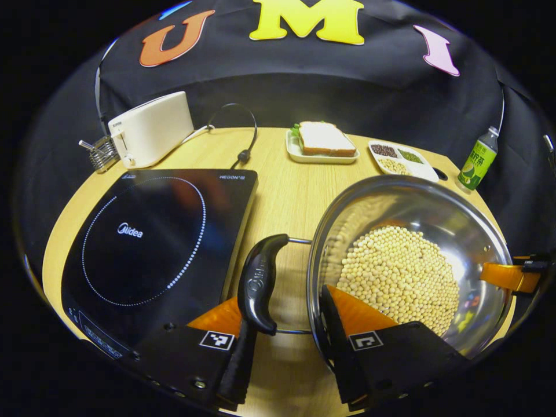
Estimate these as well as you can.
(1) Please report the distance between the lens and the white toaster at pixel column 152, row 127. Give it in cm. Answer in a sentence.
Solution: In this image, the depth of the white toaster at pixel column 152, row 127 is roughly 29.3 centimetres.
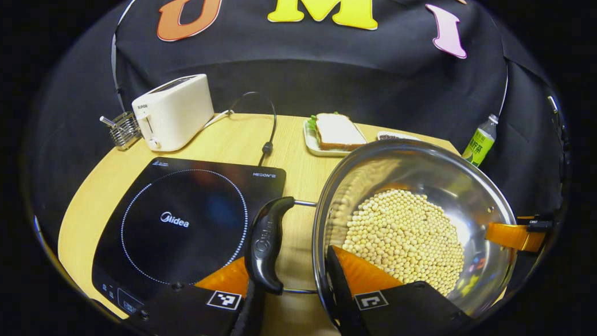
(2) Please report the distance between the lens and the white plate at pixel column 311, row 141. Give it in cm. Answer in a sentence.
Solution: In this image, the depth of the white plate at pixel column 311, row 141 is roughly 39.3 centimetres.
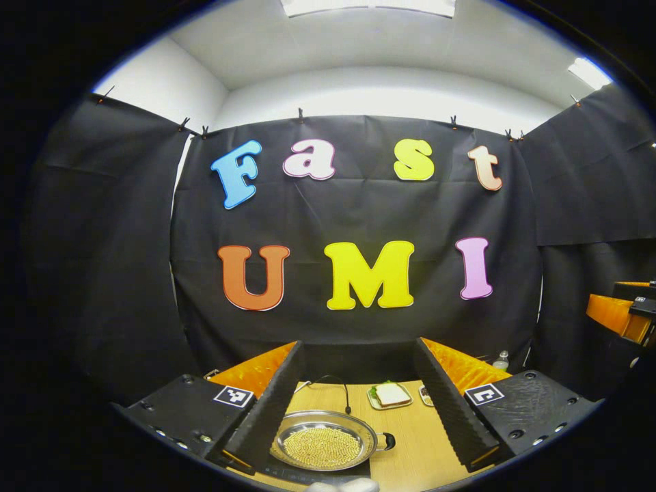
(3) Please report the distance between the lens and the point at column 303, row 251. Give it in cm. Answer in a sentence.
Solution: In this image, the depth of the point at column 303, row 251 is roughly 85.3 centimetres.
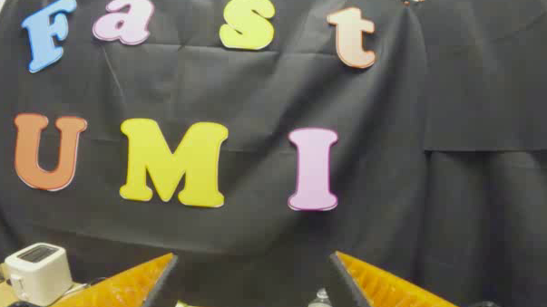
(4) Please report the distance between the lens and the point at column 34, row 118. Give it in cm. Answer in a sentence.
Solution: In this image, the depth of the point at column 34, row 118 is roughly 77.2 centimetres.
